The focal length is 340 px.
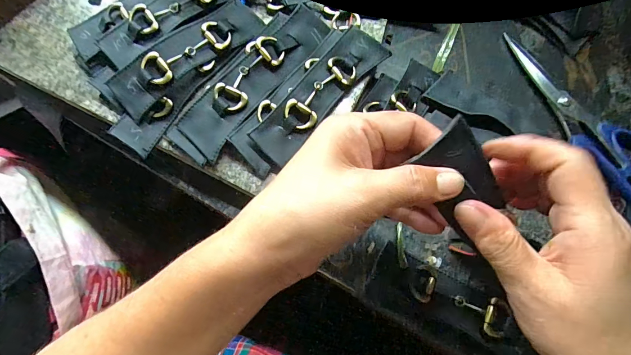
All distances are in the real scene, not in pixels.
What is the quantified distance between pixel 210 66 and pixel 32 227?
0.228 meters

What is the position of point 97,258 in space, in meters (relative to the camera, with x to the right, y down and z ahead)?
(-0.237, 0.088, 0.366)

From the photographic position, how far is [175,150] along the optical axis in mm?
263

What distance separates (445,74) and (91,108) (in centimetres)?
29.9

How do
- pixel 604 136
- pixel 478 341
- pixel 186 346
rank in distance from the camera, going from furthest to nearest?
pixel 604 136 → pixel 478 341 → pixel 186 346

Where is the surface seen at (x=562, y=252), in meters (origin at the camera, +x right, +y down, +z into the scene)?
(0.120, 0.036, 0.163)

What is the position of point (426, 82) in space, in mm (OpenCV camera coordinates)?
(96, -83, 292)

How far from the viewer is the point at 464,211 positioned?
175 mm

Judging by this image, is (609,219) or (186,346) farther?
(186,346)

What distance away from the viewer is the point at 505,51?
31.4cm

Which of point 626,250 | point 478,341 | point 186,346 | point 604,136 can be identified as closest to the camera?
point 626,250

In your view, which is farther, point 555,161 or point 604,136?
point 604,136

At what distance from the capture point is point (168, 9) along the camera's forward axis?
0.278 metres

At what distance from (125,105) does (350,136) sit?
0.633 feet

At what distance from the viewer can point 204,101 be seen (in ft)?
0.850

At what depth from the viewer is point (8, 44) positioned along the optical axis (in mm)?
289

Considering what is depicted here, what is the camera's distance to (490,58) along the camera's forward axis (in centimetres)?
31.3

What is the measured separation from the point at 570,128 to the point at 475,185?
6.57 inches

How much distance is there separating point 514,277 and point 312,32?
232 mm

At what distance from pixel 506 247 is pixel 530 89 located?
20.2 centimetres

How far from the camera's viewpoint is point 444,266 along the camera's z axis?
25.2 centimetres

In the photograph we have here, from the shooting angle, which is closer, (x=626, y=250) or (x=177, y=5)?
(x=626, y=250)

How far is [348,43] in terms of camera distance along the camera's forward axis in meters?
0.278
